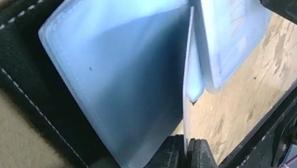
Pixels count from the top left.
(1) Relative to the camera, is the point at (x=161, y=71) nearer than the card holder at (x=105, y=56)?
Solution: no
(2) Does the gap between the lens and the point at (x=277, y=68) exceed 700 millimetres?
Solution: no
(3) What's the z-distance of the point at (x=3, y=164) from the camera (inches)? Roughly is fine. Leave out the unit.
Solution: 4
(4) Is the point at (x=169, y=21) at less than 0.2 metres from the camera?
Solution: yes
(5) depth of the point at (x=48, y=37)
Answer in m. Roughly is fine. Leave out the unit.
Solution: 0.10
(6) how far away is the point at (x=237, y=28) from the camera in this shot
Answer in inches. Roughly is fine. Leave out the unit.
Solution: 7
